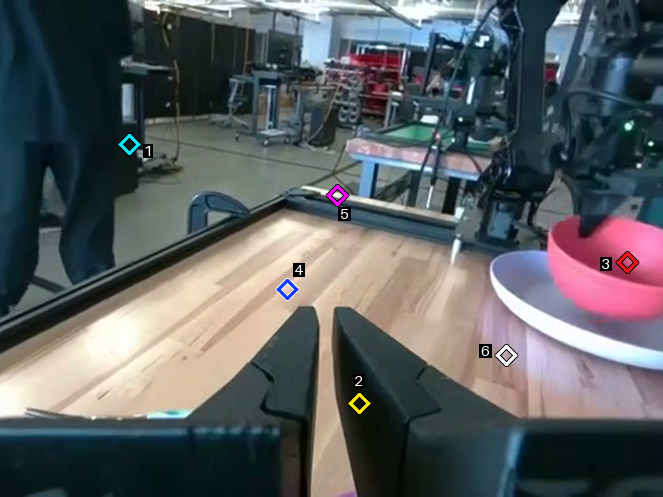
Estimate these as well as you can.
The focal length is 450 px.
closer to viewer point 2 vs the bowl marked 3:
point 2
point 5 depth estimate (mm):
896
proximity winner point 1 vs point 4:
point 4
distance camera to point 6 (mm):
457
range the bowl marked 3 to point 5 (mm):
497
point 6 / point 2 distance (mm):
419
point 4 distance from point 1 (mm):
3230
